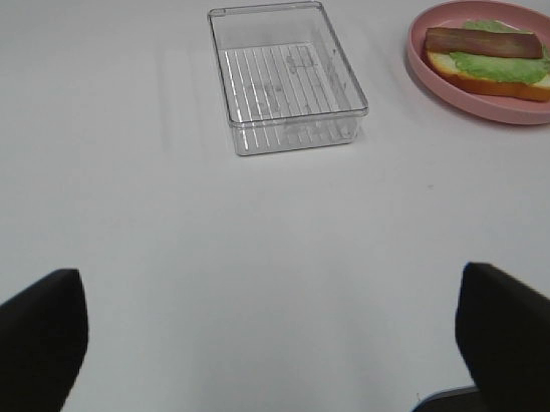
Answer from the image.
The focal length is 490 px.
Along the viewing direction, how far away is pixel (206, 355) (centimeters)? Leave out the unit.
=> 36.6
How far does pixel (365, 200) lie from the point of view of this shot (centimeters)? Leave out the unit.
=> 45.7
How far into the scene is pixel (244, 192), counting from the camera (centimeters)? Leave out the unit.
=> 45.6
